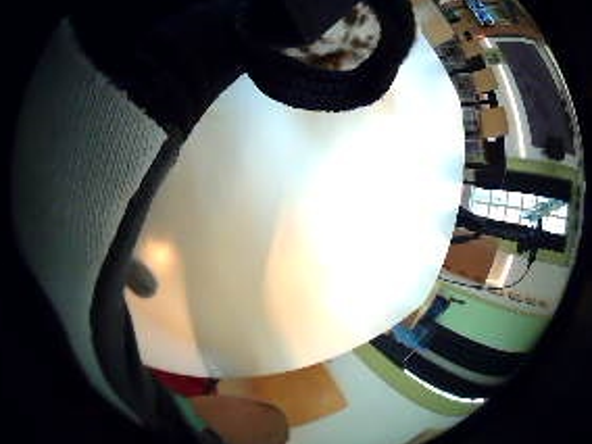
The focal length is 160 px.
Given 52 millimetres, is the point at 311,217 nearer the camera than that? no
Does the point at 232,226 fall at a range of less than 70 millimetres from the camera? no
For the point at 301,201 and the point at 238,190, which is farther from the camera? the point at 301,201
